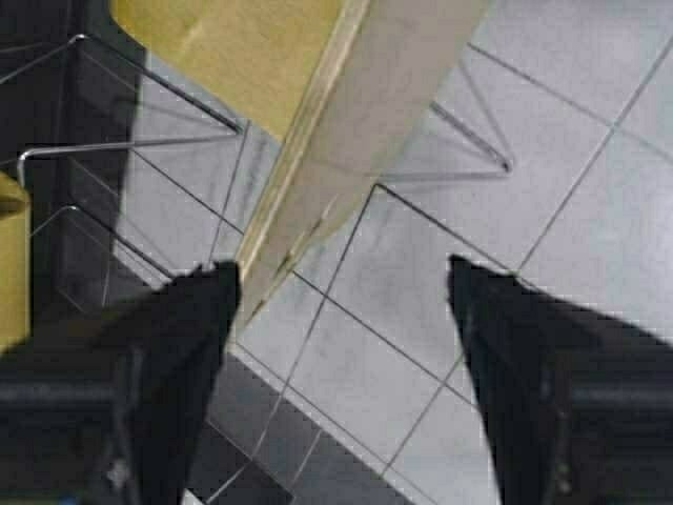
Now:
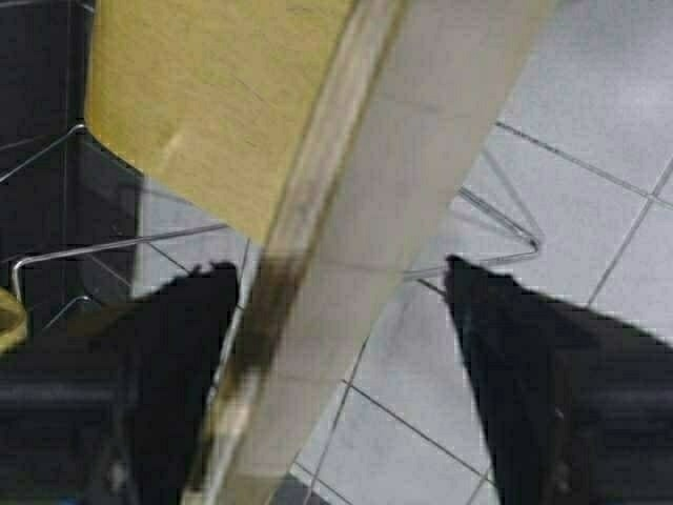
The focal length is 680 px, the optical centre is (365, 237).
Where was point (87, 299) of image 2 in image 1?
[75, 209]
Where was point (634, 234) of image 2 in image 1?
[596, 160]
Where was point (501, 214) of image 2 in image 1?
[478, 137]
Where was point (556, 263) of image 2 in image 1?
[525, 185]
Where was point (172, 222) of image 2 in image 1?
[166, 135]
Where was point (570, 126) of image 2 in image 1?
[547, 59]
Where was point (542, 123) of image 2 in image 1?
[522, 55]
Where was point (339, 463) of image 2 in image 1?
[309, 370]
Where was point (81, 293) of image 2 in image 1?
[69, 202]
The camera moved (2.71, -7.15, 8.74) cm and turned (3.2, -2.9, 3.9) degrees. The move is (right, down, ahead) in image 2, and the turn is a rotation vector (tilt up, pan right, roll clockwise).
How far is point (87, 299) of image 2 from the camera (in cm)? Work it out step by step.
Same point in image 1: (75, 209)
Lens distortion: small
Without the rotation = (75, 209) rotated by (-3.2, 2.9, -3.9) degrees = (115, 265)
Parallax in y = 265 - 299 = -34 px
Pixels from centre = 265 - 237 = 28 px
Depth = (focal length × move down - pixels from centre × move ahead) / parallax = (680 × (-7.15) - 28 × 8.74) / (-34) = (-4862 - 244.72) / (-34) = -5106.72 / (-34) = 150.2 cm
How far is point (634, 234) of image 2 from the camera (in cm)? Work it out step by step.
Same point in image 1: (596, 160)
Lens distortion: small
Without the rotation = (596, 160) rotated by (-3.2, 2.9, -3.9) degrees = (629, 180)
Parallax in y = 180 - 234 = -54 px
Pixels from centre = 180 - 237 = -57 px
Depth = (focal length × move down - pixels from centre × move ahead) / parallax = (680 × (-7.15) - (-57) × 8.74) / (-54) = (-4862 - (-498.18)) / (-54) = -4363.82 / (-54) = 80.8 cm
